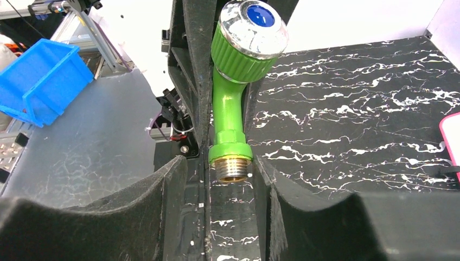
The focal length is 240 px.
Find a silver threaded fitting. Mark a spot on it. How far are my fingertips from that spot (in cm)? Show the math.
Where the fingertips would meet: pixel (217, 160), depth ≈ 14.9 cm
Silver threaded fitting: pixel (230, 167), depth ≈ 13.9 cm
Forward = object depth - fingertip depth = 13.9 - 14.9 = -1.0 cm
Right of the fingertips ≈ 0.8 cm
Down from the fingertips ≈ 0.2 cm
Total distance = √(forward² + right² + down²) = √((-1.0)² + 0.8² + 0.2²) = 1.3 cm
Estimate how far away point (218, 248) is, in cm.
44.4
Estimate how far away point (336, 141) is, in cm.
55.0
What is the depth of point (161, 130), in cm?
60.7
